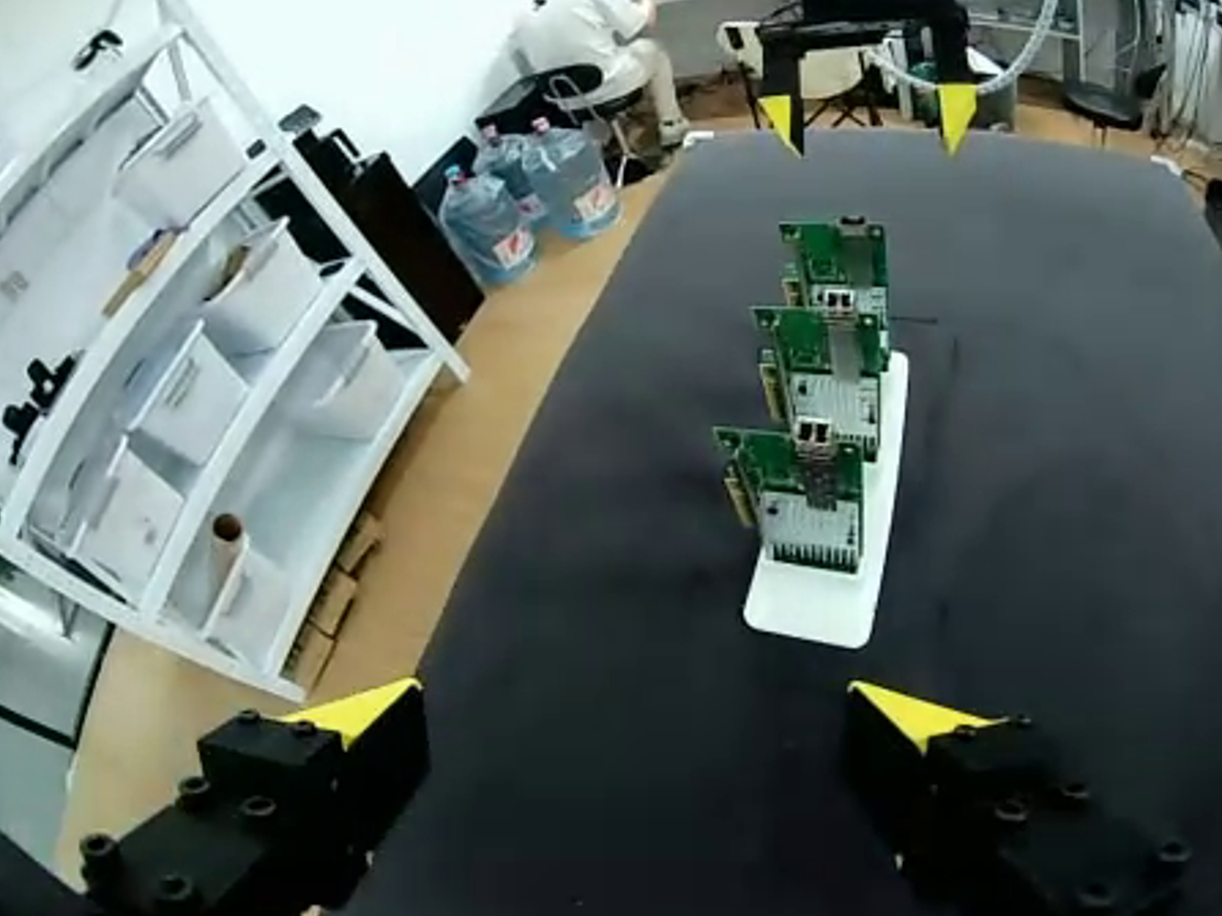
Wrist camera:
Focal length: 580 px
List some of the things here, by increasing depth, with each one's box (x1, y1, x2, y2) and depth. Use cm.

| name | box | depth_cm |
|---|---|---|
| green circuit board | [779, 216, 888, 325] | 31.7 |
| white plastic bin | [126, 323, 246, 465] | 103.6 |
| white plastic bin | [202, 219, 320, 355] | 118.5 |
| white plastic bin | [202, 539, 287, 664] | 120.2 |
| cardboard box | [309, 569, 358, 637] | 143.1 |
| white plastic bin | [290, 323, 402, 440] | 143.2 |
| cardboard box | [334, 511, 383, 574] | 150.5 |
| large water bottle | [525, 118, 621, 241] | 179.8 |
| black office chair | [536, 63, 645, 189] | 185.5 |
| large water bottle | [440, 167, 533, 284] | 188.5 |
| large water bottle | [473, 126, 547, 224] | 192.7 |

